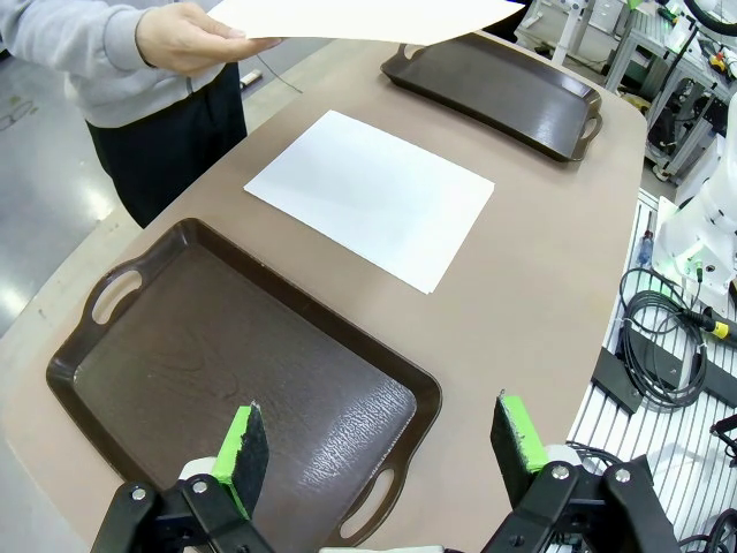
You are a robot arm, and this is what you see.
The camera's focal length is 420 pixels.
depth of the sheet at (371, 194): 0.567 meters
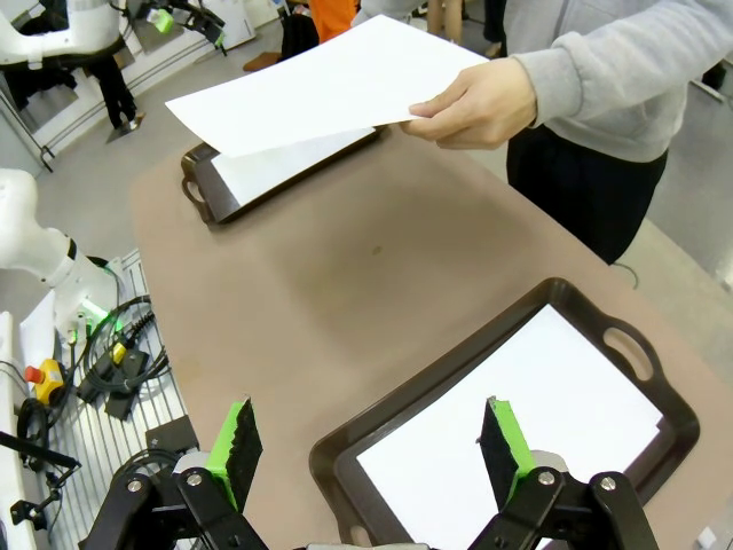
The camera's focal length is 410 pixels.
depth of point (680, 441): 0.357 meters
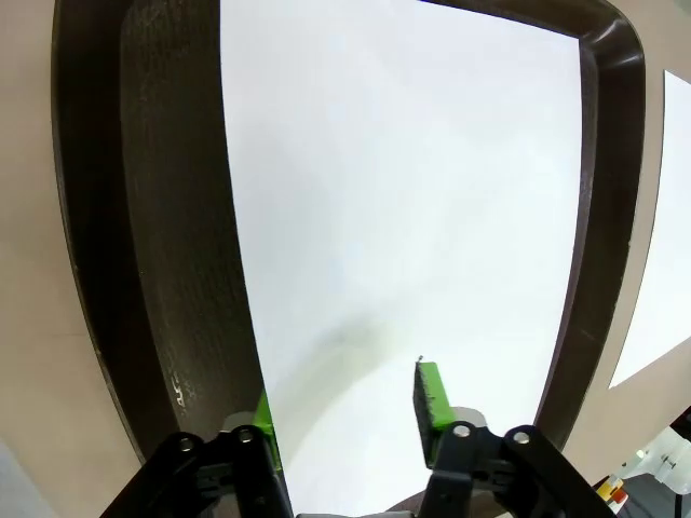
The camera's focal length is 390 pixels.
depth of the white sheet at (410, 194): 0.163 meters
